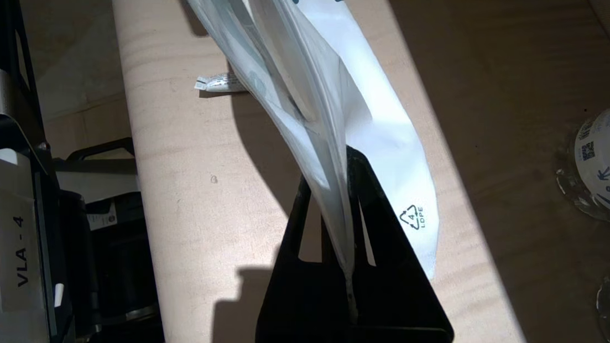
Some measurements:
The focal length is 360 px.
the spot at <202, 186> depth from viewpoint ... 0.230 m
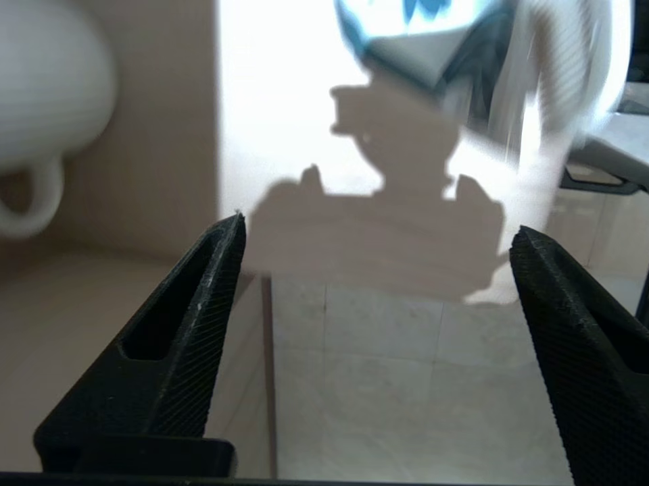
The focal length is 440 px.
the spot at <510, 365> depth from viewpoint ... 1.187 m
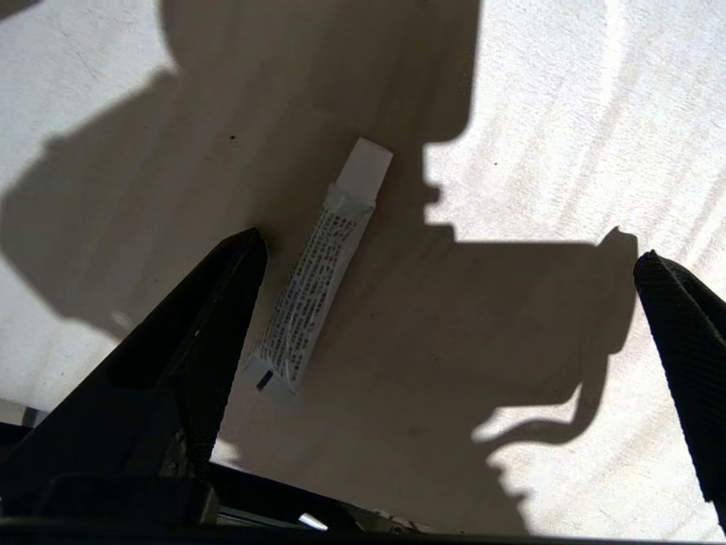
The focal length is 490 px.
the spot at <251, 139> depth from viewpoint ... 0.117 m
